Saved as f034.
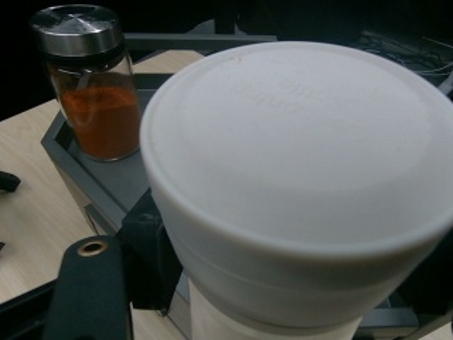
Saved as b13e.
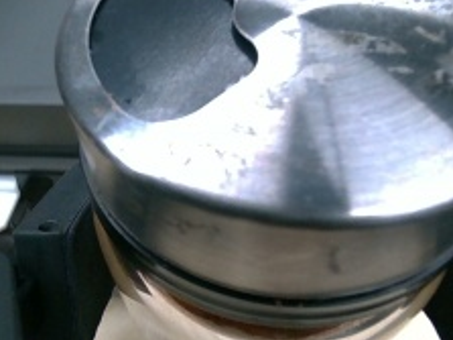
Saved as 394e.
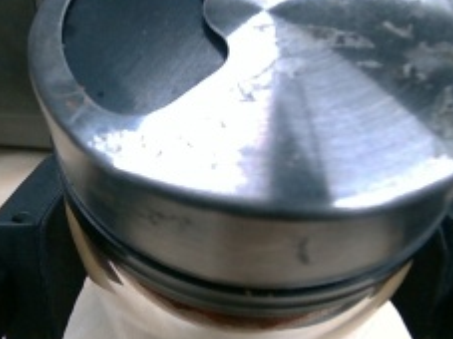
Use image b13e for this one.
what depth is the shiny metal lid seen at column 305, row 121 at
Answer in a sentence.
The depth is 5.4 cm.

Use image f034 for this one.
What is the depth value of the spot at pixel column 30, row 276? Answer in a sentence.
I'd estimate 31.0 cm.

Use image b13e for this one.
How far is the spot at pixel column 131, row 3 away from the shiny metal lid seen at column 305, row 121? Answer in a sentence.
The distance is about 3.3 cm.

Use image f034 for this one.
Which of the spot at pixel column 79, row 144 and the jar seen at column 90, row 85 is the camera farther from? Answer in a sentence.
The spot at pixel column 79, row 144 is the more distant one.

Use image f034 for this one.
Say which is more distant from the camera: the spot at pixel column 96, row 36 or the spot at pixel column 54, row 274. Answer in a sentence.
The spot at pixel column 54, row 274 sits farther back.

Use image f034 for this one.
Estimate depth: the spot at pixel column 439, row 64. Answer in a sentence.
The depth is 220.2 cm.

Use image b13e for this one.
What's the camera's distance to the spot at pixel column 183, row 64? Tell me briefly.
Roughly 5.9 cm.

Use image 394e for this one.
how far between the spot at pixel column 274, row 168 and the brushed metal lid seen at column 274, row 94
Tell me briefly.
Just about 1.1 cm.

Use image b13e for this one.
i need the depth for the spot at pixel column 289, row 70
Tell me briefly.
Around 5.8 cm.

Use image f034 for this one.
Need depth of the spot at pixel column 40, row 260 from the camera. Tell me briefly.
Somewhere near 32.2 cm.

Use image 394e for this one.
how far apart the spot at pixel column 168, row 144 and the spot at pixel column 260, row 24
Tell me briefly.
2.4 cm or so.

